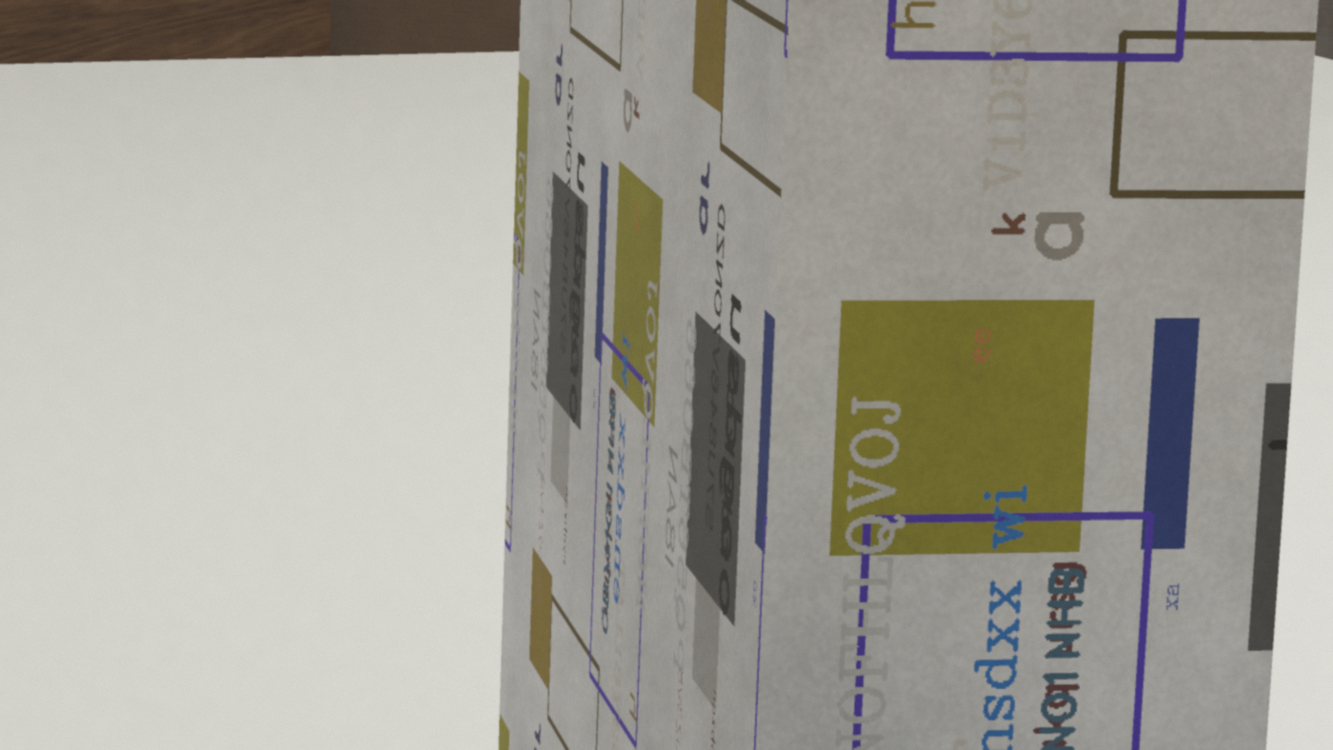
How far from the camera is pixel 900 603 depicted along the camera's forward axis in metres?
0.474

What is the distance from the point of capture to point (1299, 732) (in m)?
0.805

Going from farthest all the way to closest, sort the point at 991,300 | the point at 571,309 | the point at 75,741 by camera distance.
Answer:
the point at 75,741 > the point at 571,309 > the point at 991,300

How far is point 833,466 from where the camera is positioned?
469 millimetres

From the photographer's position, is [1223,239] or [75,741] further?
[75,741]

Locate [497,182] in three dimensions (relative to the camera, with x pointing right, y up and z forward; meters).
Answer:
(-0.055, 0.062, 1.375)

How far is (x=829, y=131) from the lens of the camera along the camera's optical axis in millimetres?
461

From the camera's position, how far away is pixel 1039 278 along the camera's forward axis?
0.469m

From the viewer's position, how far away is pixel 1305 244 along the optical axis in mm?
1319

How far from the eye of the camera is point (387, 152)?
1424 mm

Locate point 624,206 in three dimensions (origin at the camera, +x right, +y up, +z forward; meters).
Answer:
(-0.005, 0.022, 0.549)

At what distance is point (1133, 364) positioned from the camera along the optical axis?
0.474 meters

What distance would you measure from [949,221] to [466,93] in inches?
43.40

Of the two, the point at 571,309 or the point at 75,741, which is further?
the point at 75,741

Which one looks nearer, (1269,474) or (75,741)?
(1269,474)

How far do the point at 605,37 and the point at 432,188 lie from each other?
0.800m

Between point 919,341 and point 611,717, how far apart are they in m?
0.109

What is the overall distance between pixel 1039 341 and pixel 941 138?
0.026 metres

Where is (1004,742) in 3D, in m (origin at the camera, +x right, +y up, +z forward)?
(0.038, -0.042, 0.481)

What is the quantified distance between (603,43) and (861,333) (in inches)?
4.23

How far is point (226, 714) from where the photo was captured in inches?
31.13

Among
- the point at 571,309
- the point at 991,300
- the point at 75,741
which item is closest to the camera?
the point at 991,300
